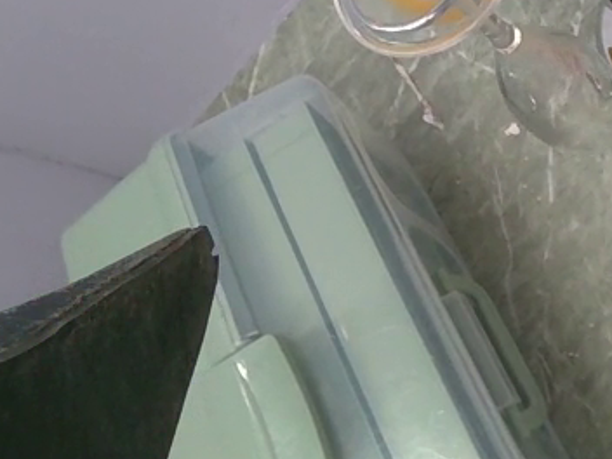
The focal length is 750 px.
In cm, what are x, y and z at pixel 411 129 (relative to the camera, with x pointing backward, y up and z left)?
(-65.0, 8.7, -9.3)

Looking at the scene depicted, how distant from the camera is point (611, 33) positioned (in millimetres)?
540

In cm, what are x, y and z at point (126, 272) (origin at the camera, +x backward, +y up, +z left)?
(-12.4, -0.6, 2.7)

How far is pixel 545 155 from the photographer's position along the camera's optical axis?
565mm

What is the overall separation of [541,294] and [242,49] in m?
0.41

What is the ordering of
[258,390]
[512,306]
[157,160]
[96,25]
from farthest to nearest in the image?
[96,25], [512,306], [157,160], [258,390]

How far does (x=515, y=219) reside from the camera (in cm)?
57.7

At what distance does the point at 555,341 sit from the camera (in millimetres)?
547

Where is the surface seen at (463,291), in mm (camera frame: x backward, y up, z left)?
(-519, -43, -110)

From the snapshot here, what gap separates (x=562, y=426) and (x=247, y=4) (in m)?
0.48

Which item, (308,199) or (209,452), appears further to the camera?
(308,199)

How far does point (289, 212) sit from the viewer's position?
491 mm

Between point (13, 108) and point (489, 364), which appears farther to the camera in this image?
point (13, 108)

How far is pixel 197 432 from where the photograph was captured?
1.459 ft

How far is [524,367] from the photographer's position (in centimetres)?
52.1

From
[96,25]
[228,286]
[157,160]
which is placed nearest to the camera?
[228,286]

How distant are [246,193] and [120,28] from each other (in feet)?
0.94

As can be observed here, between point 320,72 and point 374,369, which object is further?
point 320,72

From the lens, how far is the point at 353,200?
0.47 meters

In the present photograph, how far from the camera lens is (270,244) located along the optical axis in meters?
0.49

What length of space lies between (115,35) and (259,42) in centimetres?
14.2

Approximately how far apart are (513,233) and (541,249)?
0.088ft

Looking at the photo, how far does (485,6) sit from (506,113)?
1.228 ft
